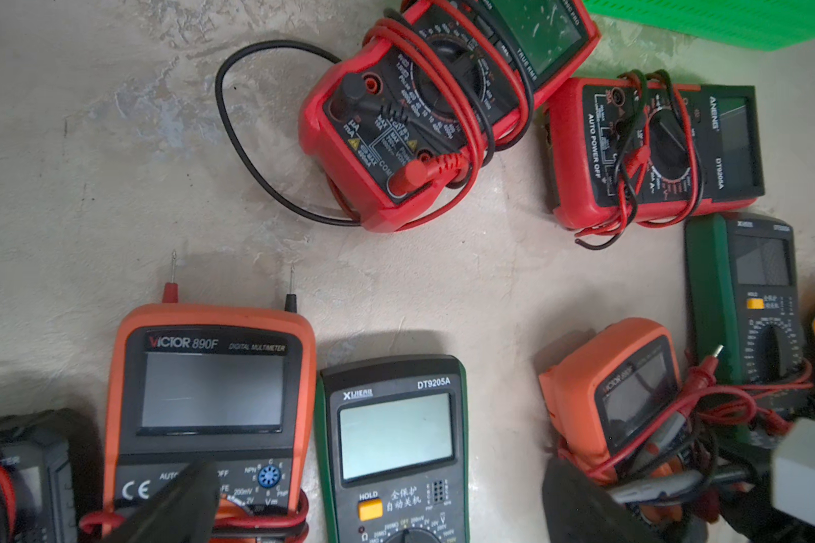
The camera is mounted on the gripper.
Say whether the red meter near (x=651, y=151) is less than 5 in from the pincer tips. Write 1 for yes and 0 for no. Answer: 0
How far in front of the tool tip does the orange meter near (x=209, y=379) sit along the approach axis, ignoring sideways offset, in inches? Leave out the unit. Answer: 1.9
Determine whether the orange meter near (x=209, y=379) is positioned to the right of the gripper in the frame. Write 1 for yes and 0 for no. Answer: 0
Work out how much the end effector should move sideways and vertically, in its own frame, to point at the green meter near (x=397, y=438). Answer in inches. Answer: right by 0.3, then down by 2.4
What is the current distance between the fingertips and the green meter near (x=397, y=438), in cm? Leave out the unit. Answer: 8.9
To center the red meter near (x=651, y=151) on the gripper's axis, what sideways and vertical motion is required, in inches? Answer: right by 6.8, then up by 2.4
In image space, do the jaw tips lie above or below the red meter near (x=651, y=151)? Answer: below
